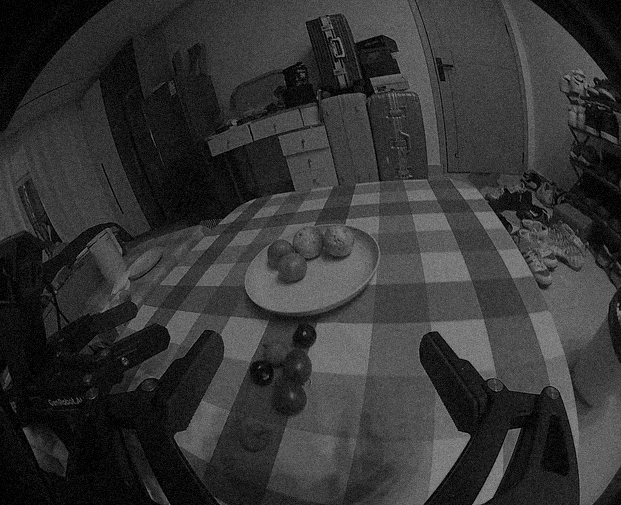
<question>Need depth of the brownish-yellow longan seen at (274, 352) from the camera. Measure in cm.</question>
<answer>about 23.8 centimetres</answer>
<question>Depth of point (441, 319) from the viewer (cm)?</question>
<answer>about 24.9 centimetres</answer>
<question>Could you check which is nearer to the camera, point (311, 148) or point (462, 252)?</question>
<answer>point (462, 252)</answer>
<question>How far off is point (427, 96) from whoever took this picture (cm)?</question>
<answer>about 176.7 centimetres</answer>
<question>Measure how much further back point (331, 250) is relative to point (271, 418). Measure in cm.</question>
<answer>about 16.5 centimetres</answer>
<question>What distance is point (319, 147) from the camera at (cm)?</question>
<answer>about 169.2 centimetres</answer>
